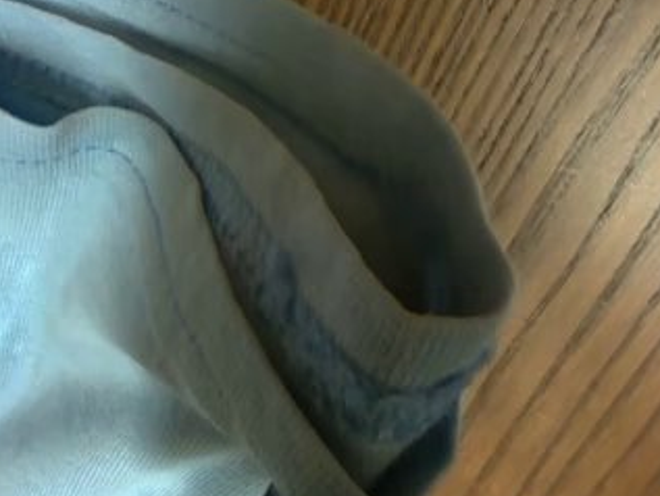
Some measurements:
[INFO] the surface at (7, 163) camera distance: 126mm
[INFO] the surface at (196, 169)–the surface at (200, 249) distance: 14mm
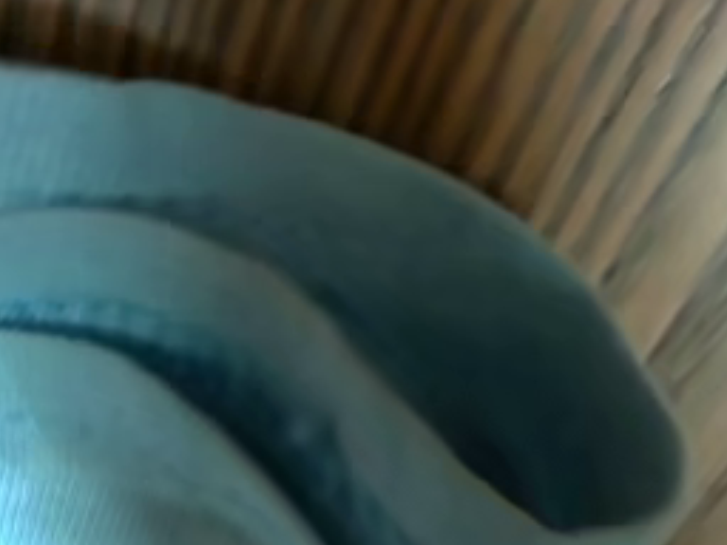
[INFO] the surface at (634, 29) camera distance: 69mm
[INFO] the surface at (572, 49)–the surface at (359, 120) distance: 17mm
